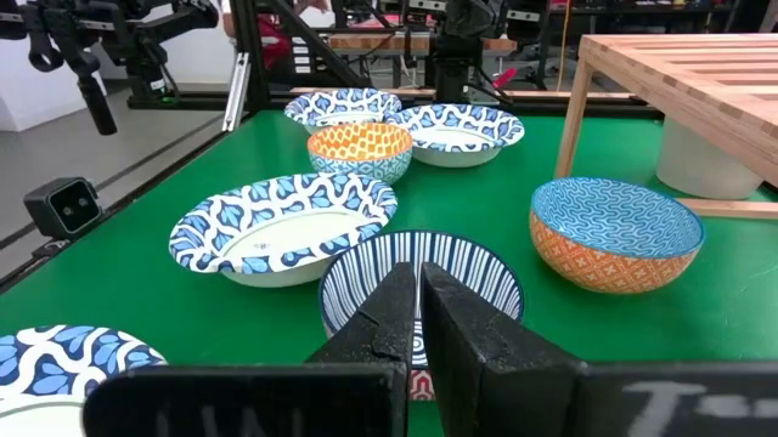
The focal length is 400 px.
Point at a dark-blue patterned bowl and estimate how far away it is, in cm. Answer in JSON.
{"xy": [263, 232], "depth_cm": 38.0}
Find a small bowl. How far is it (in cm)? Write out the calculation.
Pixel: (366, 147)
Endpoints: (309, 140), (410, 158)
Size in pixels = sqrt((410 - 309)^2 + (158 - 140)^2) = 103 px
True size: about 12.2 cm
Depth = focal length * true size / size in pixels = 400 * 12.2 / 103 = 47.4 cm
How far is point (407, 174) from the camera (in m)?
0.499
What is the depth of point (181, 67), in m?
3.876
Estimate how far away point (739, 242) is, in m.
0.357
